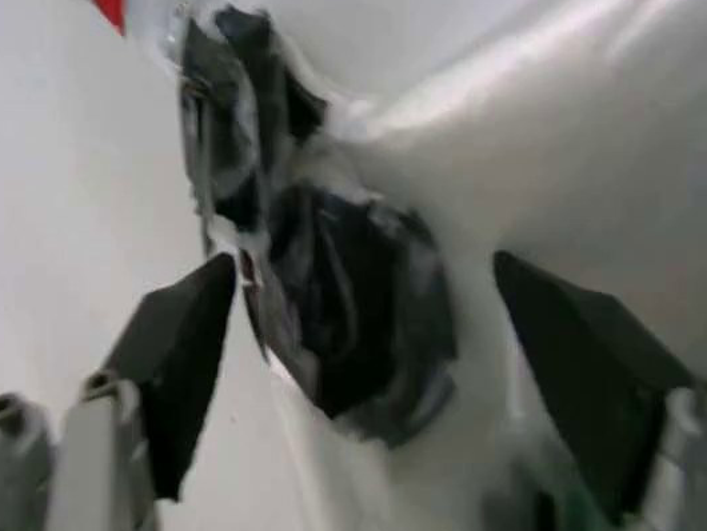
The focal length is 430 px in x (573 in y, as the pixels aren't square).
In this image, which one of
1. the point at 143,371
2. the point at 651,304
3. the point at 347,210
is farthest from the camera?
the point at 347,210

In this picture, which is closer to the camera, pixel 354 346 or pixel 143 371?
pixel 143 371

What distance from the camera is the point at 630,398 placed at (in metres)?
0.087

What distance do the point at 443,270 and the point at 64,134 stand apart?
0.237 metres

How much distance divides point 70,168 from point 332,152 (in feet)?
0.664

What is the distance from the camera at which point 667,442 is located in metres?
0.082

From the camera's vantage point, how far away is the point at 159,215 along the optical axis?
220mm

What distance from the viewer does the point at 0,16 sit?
0.247m

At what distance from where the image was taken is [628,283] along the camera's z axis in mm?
111

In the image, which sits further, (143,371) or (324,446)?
(324,446)

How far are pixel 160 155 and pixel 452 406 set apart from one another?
0.529 ft

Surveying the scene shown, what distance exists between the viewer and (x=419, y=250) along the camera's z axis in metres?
0.137

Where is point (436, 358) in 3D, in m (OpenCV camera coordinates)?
(0.026, 0.022, 0.137)

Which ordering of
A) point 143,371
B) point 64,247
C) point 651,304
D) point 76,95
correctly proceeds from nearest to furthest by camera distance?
point 143,371 → point 651,304 → point 76,95 → point 64,247

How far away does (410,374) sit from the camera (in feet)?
0.442

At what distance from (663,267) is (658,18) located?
41mm

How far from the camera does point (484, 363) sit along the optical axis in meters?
0.138

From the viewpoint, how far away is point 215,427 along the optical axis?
247 mm

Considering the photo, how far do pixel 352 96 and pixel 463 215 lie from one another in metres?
0.049

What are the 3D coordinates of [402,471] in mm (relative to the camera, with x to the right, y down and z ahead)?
(16, 52, 147)

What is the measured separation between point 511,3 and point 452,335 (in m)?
0.072

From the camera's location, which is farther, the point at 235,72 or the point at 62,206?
the point at 62,206

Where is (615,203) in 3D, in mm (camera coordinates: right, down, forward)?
(62, -11, 107)
